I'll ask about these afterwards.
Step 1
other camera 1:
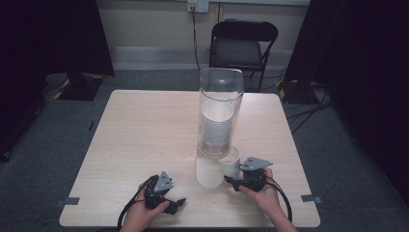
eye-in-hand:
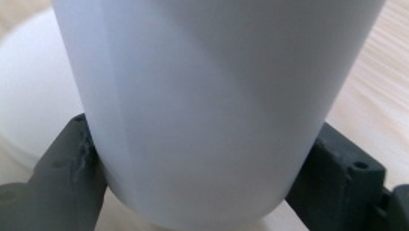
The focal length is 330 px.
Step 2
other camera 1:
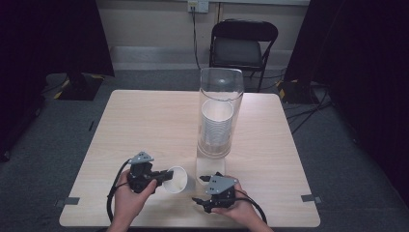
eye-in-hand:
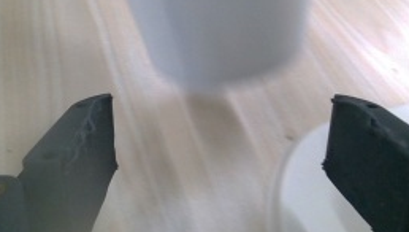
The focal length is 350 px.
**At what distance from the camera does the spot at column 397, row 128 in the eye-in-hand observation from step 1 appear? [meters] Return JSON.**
{"result_m": 0.155}

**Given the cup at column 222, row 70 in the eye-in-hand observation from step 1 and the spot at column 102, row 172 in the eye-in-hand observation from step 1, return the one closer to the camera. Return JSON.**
{"result": "cup at column 222, row 70 in the eye-in-hand observation from step 1"}

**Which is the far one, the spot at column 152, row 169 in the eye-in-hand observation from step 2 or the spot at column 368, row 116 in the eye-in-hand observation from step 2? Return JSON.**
{"result": "spot at column 152, row 169 in the eye-in-hand observation from step 2"}

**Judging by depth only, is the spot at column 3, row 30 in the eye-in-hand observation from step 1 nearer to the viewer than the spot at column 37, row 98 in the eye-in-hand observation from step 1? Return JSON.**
{"result": false}

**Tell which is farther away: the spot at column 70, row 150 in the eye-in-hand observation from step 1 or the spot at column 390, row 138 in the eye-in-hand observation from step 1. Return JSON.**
{"result": "spot at column 390, row 138 in the eye-in-hand observation from step 1"}

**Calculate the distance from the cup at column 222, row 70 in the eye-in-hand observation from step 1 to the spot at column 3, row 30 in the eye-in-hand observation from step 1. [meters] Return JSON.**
{"result_m": 0.169}

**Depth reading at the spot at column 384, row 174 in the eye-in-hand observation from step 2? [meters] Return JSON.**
{"result_m": 0.076}

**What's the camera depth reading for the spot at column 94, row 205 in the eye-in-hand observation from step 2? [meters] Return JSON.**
{"result_m": 0.083}

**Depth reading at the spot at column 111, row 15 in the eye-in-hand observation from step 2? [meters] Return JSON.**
{"result_m": 0.172}

